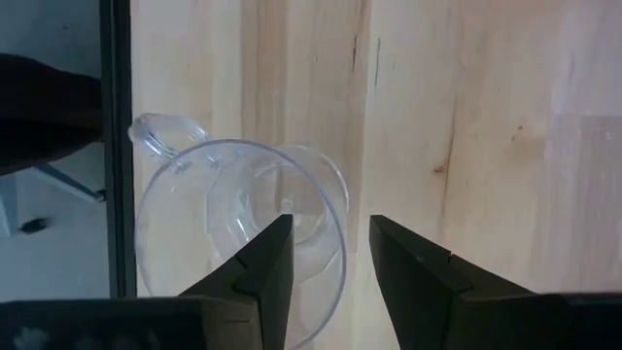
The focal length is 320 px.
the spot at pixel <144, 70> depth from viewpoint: 19.0 cm
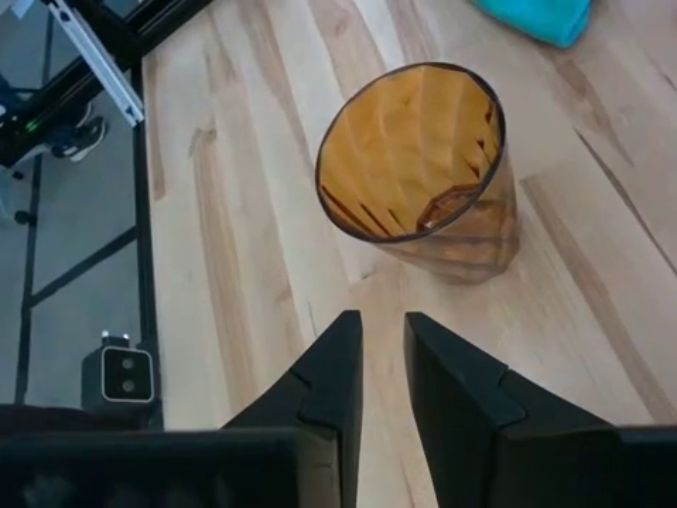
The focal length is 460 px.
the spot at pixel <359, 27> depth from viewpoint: 41.1 cm
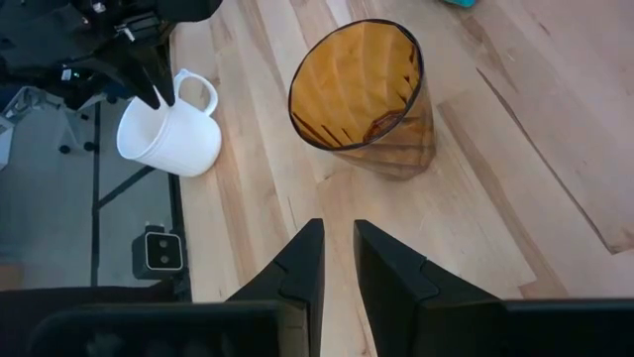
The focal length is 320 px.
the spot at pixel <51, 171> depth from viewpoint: 266.4 cm
